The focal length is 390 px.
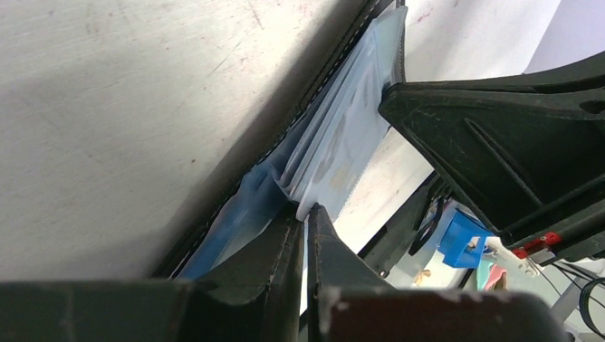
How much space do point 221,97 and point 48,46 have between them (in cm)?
4.3

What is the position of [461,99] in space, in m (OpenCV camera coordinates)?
(0.065, -0.029, 0.157)

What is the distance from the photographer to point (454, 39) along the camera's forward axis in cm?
23.7

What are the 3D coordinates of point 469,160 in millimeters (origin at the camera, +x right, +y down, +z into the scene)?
(75, -5, 172)

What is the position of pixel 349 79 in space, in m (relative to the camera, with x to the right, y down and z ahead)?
(0.016, -0.031, 0.133)

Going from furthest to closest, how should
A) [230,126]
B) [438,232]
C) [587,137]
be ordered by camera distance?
[438,232] → [587,137] → [230,126]

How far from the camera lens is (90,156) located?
0.081 metres

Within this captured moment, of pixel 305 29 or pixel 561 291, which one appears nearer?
pixel 305 29

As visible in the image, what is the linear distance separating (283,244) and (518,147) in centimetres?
11.8

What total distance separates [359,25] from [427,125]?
62 millimetres

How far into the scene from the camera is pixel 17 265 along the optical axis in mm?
80

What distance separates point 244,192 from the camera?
12.2 cm

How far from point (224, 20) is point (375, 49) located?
0.224 feet

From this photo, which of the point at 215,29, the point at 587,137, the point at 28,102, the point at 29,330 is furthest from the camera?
the point at 587,137

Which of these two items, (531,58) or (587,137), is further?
(531,58)

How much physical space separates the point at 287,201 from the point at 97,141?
69 mm

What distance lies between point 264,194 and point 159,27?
6.3 cm

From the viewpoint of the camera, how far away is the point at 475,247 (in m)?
1.006

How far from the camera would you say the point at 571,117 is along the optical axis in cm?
14.1

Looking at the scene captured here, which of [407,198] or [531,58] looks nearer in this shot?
[407,198]

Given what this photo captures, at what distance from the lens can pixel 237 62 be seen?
0.101m

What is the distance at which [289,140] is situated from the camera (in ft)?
0.419

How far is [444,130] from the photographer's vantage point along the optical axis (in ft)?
0.552
